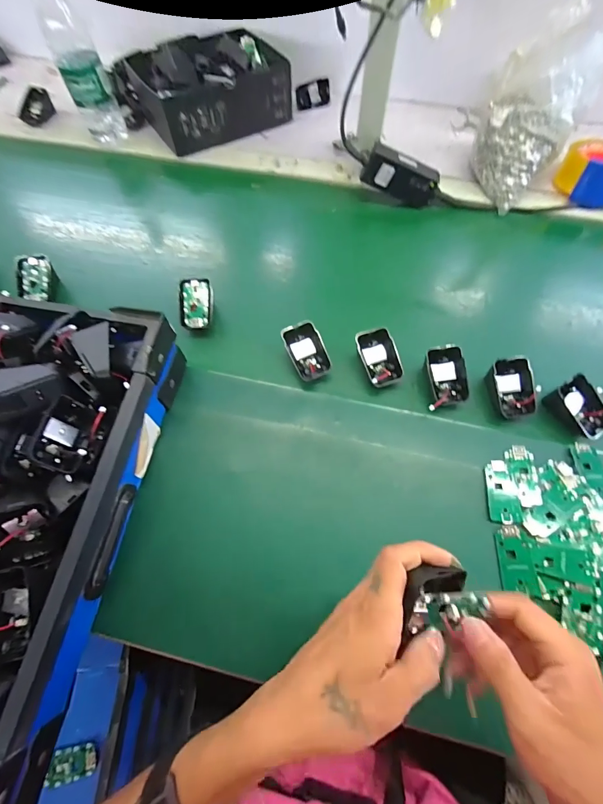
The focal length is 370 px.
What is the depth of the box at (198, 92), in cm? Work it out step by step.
Edges: (140, 110), (289, 63)
Real size ≈ 28.3 cm
Size in pixels = √((289 - 140)² + (110 - 63)²) = 156 px
Distance from the camera = focal length × real size / size in pixels = 370 × 28.3 / 156 = 67.1 cm
